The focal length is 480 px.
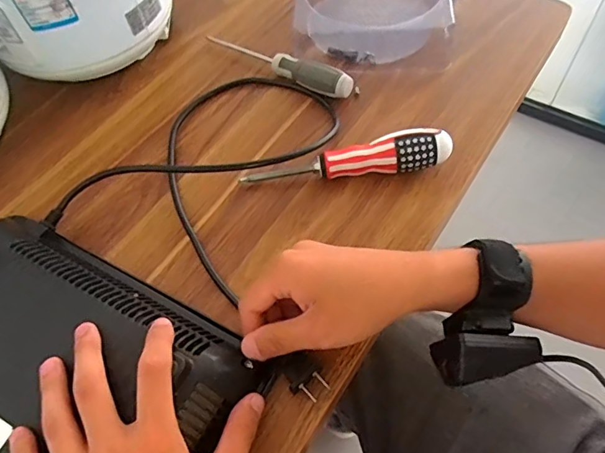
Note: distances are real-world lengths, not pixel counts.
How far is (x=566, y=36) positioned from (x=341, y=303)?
4.276 feet

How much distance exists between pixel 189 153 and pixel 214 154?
24 millimetres

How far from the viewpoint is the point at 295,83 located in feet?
1.630

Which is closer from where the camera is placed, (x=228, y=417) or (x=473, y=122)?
(x=228, y=417)

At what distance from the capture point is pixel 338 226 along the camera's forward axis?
1.320 feet

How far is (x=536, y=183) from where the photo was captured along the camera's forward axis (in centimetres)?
142.4

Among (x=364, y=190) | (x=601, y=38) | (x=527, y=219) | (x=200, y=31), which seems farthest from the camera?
(x=527, y=219)

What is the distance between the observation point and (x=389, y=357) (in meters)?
0.517

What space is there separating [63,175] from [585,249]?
44.9 centimetres

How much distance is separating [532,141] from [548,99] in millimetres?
131

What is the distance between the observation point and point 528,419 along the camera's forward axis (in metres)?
0.458

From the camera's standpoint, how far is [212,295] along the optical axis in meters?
0.379

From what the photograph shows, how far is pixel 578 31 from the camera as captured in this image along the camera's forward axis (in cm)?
123.3

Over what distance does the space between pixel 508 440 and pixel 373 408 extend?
0.430 ft

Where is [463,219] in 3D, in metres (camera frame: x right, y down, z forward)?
(0.511, -0.023, 1.518)

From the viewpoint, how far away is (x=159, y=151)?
0.457 meters

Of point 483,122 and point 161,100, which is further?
point 161,100

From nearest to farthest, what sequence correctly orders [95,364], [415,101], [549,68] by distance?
[95,364]
[415,101]
[549,68]

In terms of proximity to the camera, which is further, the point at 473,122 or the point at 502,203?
the point at 502,203

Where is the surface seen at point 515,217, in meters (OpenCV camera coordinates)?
(0.660, -0.028, 1.479)

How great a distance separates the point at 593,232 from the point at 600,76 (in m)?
0.438

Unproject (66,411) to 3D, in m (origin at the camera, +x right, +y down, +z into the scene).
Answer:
(-0.134, 0.105, 0.270)

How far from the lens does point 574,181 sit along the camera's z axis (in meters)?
1.378
